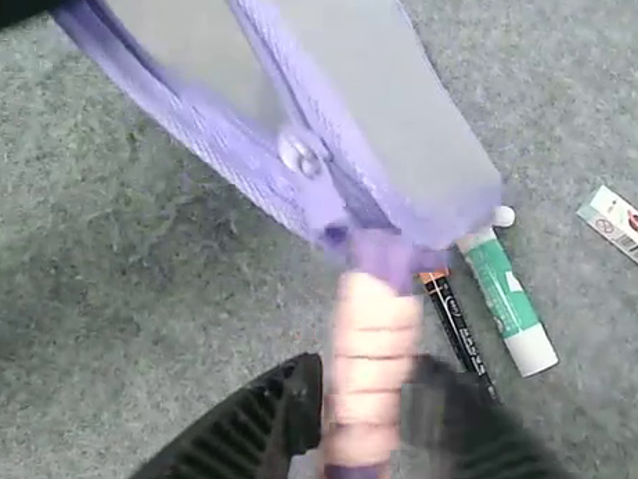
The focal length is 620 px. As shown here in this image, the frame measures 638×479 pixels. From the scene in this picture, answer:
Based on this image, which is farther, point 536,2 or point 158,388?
point 536,2

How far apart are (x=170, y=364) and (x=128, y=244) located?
0.199ft

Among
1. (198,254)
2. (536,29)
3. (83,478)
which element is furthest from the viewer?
(536,29)

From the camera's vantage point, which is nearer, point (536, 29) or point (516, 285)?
point (516, 285)

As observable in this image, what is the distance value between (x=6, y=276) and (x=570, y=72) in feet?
1.04

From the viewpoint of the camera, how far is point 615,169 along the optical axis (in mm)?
344

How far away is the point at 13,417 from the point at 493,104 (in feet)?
0.93

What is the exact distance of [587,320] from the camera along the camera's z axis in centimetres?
31.2

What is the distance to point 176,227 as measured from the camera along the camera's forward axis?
0.31 metres

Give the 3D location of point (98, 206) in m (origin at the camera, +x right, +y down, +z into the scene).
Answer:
(-0.103, -0.015, 0.307)

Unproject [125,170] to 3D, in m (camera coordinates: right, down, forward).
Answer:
(-0.093, -0.033, 0.315)

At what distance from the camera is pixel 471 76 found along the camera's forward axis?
0.35 m

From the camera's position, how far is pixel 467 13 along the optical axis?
36.9cm

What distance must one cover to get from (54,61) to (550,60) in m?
0.27

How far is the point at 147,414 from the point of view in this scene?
27.7cm

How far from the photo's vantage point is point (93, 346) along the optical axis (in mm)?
285

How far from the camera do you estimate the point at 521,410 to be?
0.960ft

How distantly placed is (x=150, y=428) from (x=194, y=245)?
85 millimetres

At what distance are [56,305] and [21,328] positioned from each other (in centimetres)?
1.7

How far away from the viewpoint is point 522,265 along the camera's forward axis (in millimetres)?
319

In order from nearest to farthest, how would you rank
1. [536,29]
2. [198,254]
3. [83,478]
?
[83,478] → [198,254] → [536,29]

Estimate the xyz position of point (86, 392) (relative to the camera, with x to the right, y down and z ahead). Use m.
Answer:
(-0.100, 0.066, 0.278)
